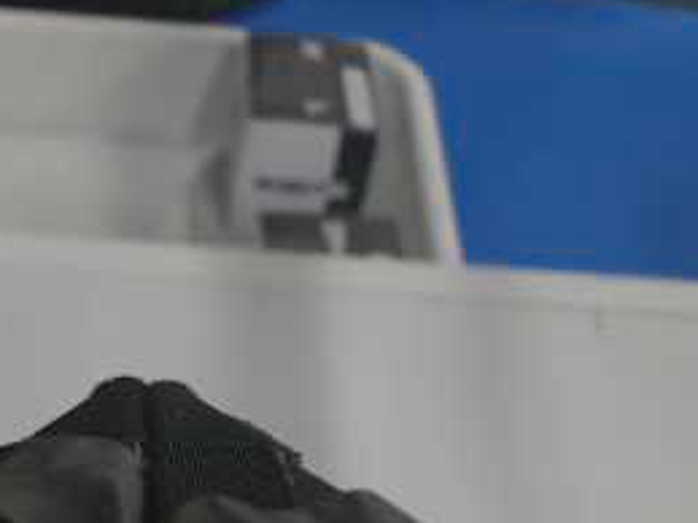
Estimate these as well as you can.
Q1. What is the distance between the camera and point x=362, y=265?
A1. Point x=362, y=265 sits about 51.7 centimetres away.

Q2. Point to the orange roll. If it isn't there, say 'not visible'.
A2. not visible

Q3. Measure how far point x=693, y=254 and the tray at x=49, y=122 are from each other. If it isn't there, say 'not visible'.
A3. Just about 25.0 centimetres.

